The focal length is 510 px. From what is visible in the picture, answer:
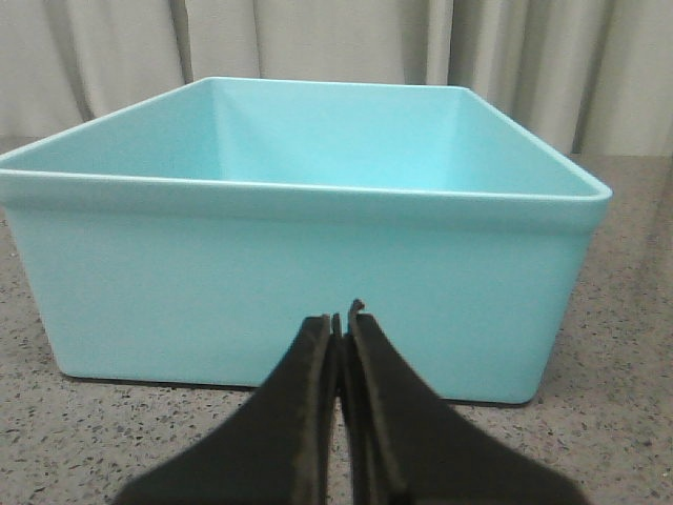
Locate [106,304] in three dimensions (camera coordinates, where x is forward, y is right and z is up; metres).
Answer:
(0.216, -0.096, -0.031)

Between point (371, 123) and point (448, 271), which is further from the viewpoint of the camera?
point (371, 123)

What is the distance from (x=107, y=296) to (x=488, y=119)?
275mm

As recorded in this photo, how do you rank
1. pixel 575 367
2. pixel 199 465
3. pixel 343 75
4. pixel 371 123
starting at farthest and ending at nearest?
1. pixel 343 75
2. pixel 371 123
3. pixel 575 367
4. pixel 199 465

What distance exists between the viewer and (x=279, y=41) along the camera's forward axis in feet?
2.11

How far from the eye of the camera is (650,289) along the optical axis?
13.32 inches

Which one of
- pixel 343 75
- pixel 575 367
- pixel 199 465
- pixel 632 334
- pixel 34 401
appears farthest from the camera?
pixel 343 75

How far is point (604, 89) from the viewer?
0.69 m

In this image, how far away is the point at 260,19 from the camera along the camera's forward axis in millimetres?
634

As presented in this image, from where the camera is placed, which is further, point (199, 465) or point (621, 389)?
point (621, 389)

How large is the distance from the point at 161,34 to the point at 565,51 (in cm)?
49.3

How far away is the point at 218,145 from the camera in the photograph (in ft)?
1.62

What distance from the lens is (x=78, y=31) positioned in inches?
24.63

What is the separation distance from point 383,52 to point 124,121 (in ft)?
1.33

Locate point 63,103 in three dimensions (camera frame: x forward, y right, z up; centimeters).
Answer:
(65.6, -34.5, 15.8)

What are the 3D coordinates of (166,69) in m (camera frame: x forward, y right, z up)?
(0.634, -0.208, 0.194)

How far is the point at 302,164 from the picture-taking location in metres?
0.50

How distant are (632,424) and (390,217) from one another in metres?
0.14

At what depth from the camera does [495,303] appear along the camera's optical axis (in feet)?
0.68

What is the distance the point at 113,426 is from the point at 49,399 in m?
0.04

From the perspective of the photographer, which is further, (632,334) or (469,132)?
(469,132)

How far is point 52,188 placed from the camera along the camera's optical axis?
0.19m

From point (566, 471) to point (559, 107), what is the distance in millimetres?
569
